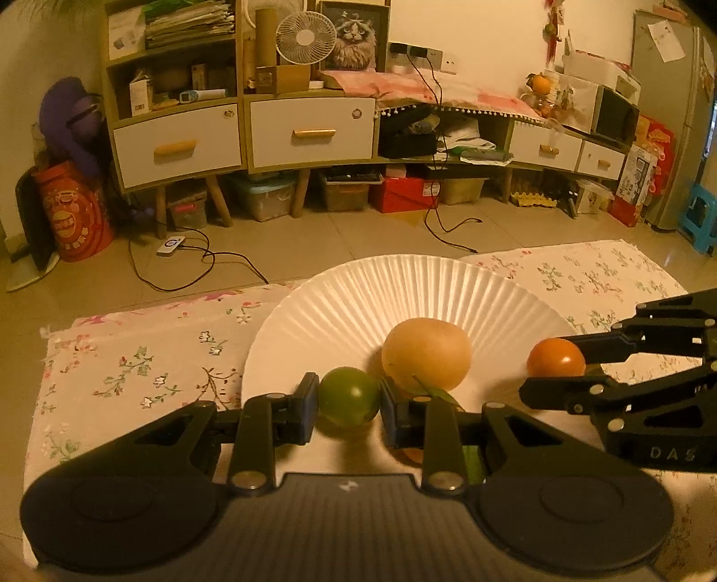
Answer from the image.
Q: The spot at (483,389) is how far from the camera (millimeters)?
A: 199mm
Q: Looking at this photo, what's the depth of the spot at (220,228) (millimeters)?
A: 996mm
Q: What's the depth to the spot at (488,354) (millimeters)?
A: 212mm
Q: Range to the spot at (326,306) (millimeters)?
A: 209mm
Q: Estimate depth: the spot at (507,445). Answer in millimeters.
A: 65mm
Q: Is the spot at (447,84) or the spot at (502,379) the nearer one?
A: the spot at (502,379)
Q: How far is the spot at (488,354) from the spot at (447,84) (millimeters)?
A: 1094mm
